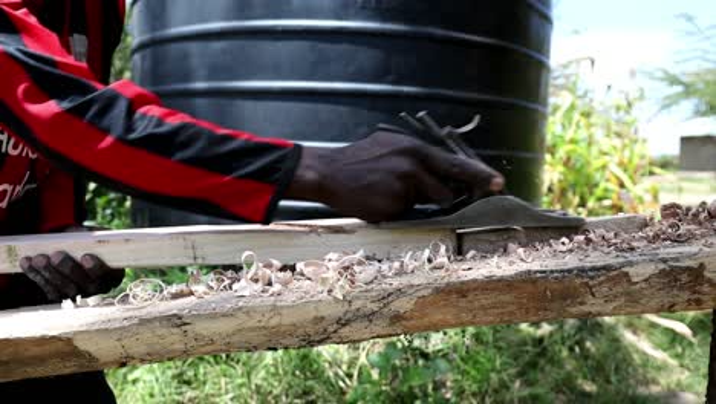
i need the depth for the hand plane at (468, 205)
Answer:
1.120 meters.
